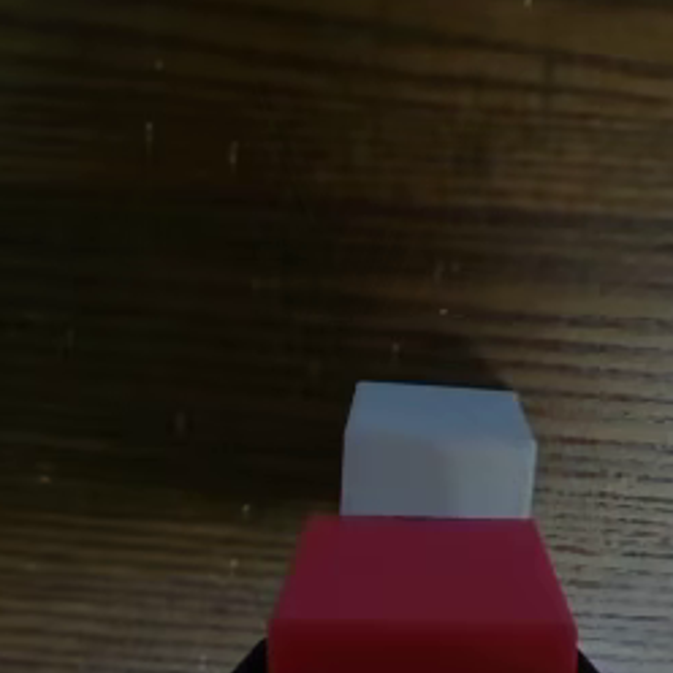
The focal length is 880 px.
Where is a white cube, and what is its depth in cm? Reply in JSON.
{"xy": [440, 454], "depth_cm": 11.6}
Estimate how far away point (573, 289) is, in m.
0.14
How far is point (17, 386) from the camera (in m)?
0.14
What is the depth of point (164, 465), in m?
0.14
